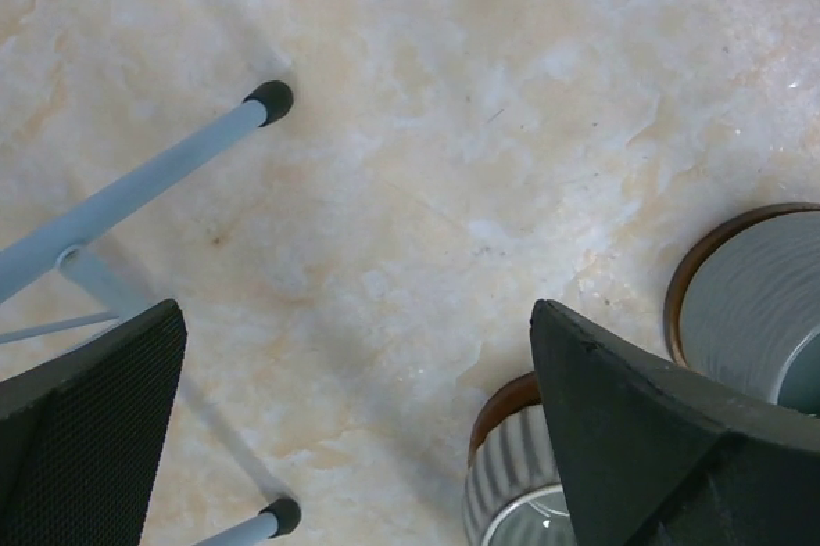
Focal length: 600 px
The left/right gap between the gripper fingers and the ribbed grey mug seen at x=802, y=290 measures 15.6 cm to the right.
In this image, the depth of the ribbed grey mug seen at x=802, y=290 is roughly 20.8 cm.
